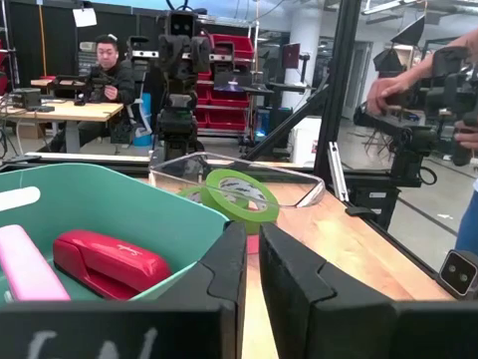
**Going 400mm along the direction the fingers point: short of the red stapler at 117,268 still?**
no

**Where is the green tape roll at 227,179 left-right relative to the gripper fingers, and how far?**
left 7mm

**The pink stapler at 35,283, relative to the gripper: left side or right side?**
left

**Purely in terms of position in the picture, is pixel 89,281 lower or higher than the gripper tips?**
lower

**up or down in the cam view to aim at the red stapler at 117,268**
down

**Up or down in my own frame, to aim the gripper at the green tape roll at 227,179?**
down

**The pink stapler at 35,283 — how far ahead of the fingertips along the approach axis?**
122mm

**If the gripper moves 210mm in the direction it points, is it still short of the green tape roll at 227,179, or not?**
yes

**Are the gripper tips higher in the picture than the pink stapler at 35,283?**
yes

